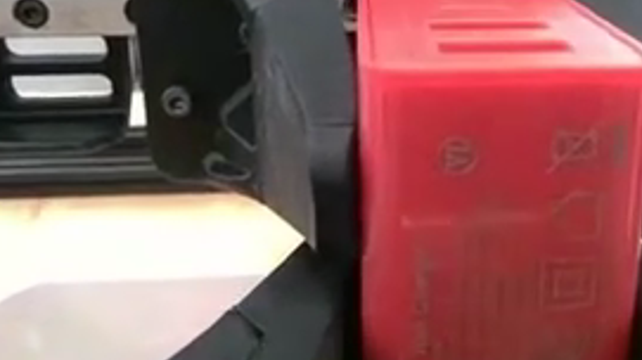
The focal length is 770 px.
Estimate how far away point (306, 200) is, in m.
0.081
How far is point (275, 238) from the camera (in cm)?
49.9
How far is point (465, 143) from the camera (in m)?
0.067
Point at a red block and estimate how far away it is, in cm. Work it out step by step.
Position in the image: (510, 84)
Endpoints: (363, 254), (638, 254)
Apparent size = 638 − 363 = 275 px
True size ≈ 2.6 cm
Depth = focal length × true size ÷ apparent size = 770 × 2.6 ÷ 275 = 7.3 cm
